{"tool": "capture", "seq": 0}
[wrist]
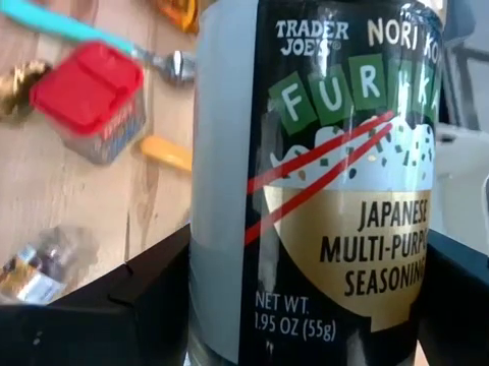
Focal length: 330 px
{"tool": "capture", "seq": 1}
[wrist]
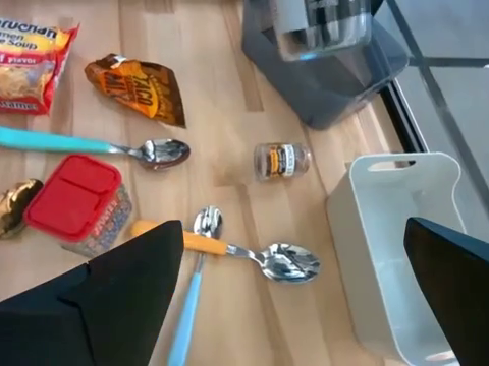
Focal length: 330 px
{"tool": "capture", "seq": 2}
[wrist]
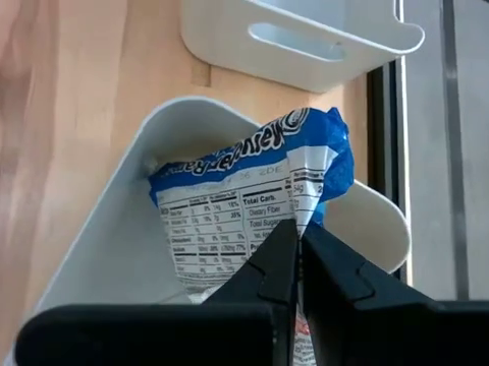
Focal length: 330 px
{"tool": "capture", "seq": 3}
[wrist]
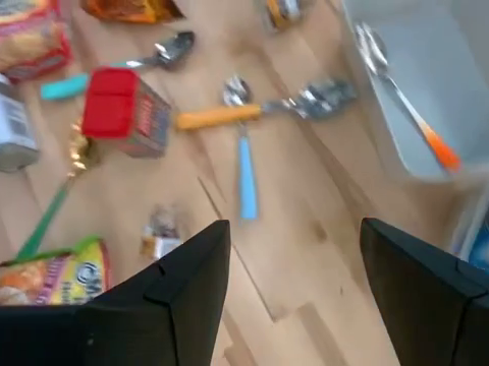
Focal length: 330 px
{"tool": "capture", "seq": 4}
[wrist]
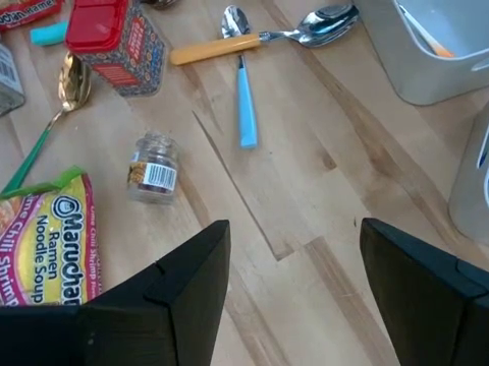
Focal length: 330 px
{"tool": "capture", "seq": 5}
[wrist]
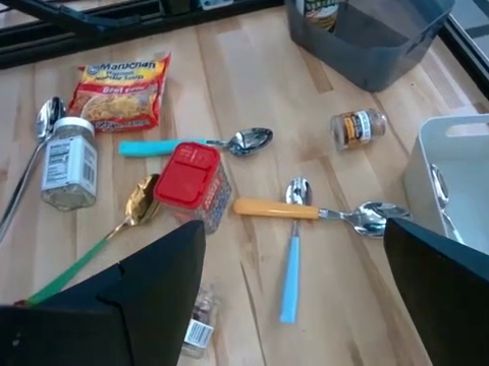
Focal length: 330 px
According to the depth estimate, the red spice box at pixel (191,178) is 31 cm from the camera.
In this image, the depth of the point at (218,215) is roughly 37 cm.
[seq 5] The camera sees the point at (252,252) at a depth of 36 cm.
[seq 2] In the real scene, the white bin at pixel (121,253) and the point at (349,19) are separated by 23 cm, point to point.
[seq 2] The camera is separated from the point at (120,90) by 21 cm.
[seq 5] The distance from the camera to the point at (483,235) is 33 cm.
